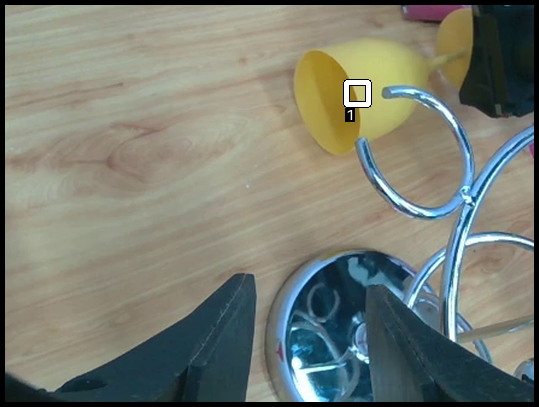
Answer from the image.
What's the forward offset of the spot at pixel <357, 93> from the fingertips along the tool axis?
Close to 243 mm.
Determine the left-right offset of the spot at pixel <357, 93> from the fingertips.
Roughly 31 mm to the right for the spot at pixel <357, 93>.
